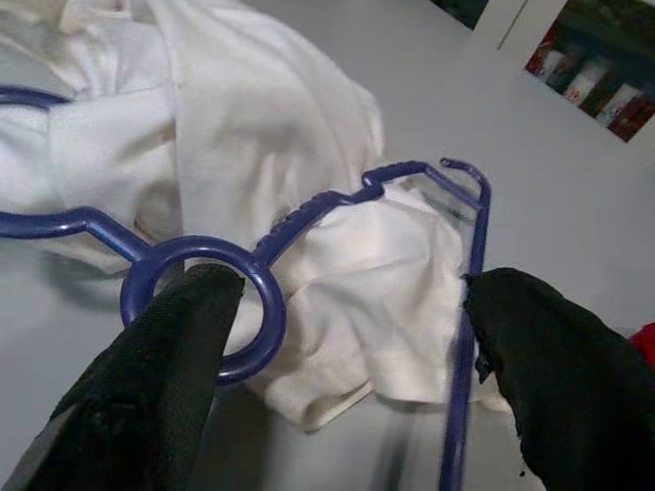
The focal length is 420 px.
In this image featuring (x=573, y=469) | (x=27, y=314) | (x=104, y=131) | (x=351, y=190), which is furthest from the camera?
(x=351, y=190)

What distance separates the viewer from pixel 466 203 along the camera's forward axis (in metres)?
0.24

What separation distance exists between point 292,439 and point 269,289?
48mm

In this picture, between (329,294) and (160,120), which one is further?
(329,294)

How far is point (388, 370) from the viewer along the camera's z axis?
14.1 centimetres

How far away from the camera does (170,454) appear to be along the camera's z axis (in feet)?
0.21

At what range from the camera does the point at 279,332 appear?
109mm

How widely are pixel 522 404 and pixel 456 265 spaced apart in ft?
0.34

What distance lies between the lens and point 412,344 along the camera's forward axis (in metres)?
0.15

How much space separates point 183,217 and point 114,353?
0.06m

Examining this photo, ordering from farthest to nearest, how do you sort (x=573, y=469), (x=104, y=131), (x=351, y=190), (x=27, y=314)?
(x=351, y=190) > (x=27, y=314) > (x=104, y=131) > (x=573, y=469)

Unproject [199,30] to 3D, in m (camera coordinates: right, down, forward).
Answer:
(-0.040, -0.066, 0.131)

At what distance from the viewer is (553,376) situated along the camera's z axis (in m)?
0.07

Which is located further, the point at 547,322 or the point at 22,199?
the point at 22,199

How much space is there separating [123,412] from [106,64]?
104 millimetres

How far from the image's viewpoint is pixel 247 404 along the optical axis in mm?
128

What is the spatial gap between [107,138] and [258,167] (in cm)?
4.4

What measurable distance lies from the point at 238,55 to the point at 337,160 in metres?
0.05

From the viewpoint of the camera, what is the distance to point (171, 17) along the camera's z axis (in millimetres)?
126

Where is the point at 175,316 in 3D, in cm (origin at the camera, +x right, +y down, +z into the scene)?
(-2.7, 1.4, 7.5)

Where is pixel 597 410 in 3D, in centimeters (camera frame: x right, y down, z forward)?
(4.1, 2.6, 6.2)

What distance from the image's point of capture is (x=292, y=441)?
124 mm

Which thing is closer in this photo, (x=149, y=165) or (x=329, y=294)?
(x=149, y=165)
